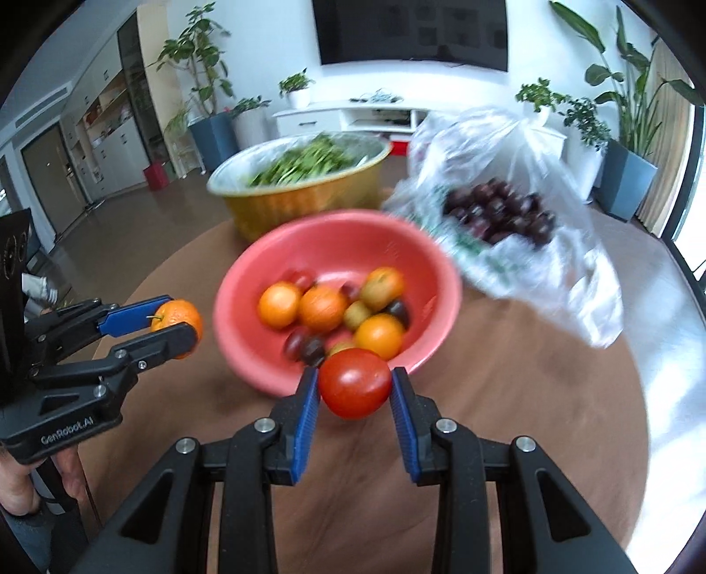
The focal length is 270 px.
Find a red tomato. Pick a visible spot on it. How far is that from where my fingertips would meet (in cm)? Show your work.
Where the fingertips would meet: pixel (356, 381), depth: about 12.9 cm
Red tomato: pixel (354, 379), depth: about 10.4 cm
Forward = object depth - fingertip depth = 10.4 - 12.9 = -2.5 cm
Right of the fingertips: about -0.1 cm
Down from the fingertips: about -0.8 cm
Total distance = sqrt(forward^2 + right^2 + down^2) = sqrt((-2.5)^2 + (-0.1)^2 + (-0.8)^2) = 2.6 cm
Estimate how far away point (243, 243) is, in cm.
35.5
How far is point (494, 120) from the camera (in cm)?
22.5
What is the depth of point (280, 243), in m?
0.258
